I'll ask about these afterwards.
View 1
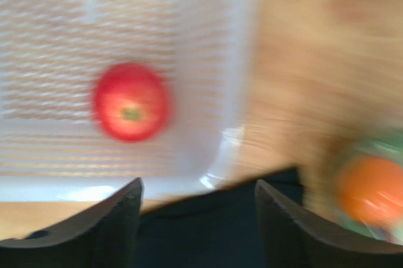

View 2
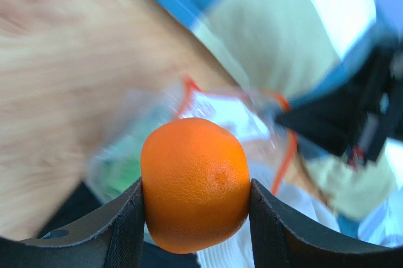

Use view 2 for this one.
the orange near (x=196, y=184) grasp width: 53 millimetres
